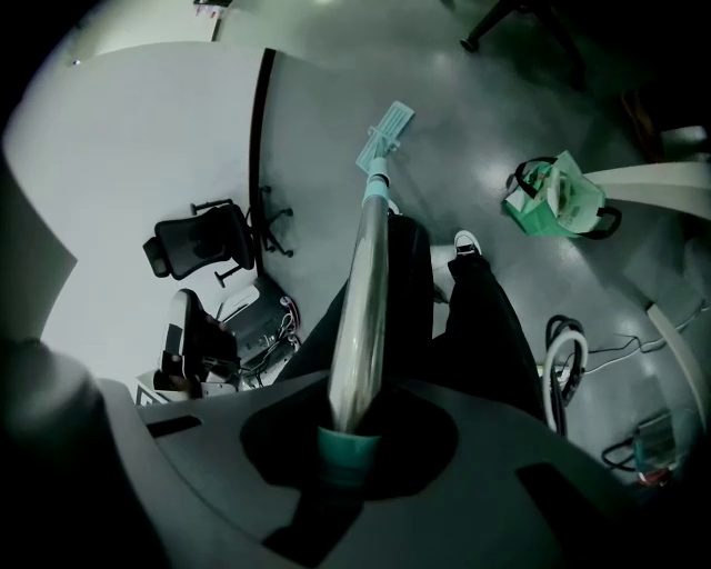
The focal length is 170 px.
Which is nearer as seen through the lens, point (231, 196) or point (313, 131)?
point (313, 131)

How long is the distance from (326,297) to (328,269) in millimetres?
305

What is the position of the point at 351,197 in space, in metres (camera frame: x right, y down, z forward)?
(-0.027, -0.505, 0.897)

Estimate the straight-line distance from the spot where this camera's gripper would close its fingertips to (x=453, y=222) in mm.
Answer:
756

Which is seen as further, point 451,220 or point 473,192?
point 451,220

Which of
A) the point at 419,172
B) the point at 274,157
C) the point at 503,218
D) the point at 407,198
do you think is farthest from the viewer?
the point at 274,157

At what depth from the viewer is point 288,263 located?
166.5 centimetres

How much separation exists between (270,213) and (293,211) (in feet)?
1.396

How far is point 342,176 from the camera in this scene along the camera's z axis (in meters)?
0.866

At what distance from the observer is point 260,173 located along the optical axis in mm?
1325

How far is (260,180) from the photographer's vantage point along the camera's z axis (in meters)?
1.369

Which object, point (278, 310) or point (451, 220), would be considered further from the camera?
point (278, 310)

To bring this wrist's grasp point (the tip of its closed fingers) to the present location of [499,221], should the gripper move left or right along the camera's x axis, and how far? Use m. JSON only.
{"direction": "right", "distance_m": 0.573}

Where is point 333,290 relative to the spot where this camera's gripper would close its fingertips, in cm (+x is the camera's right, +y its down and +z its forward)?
(-17.9, -0.8, 126.8)

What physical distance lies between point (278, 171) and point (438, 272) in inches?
56.28

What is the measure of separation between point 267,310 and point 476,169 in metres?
2.174

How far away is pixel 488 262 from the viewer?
0.607 metres

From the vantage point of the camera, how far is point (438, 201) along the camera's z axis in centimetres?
64.2

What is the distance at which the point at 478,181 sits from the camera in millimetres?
508

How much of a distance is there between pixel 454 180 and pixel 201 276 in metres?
2.228

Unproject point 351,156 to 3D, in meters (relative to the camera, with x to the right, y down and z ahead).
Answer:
(-0.025, -0.698, 0.776)

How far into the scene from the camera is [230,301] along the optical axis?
1767 millimetres

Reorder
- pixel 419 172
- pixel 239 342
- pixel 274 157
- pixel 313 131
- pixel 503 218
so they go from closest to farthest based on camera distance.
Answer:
pixel 503 218
pixel 419 172
pixel 313 131
pixel 274 157
pixel 239 342

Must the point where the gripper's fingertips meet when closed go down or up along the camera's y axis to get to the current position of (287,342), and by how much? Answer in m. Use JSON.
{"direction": "down", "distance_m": 0.782}

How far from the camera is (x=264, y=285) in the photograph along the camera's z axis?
205.2cm

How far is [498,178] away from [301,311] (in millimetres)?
2064

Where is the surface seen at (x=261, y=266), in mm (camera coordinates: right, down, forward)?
(-1280, -258, 2088)
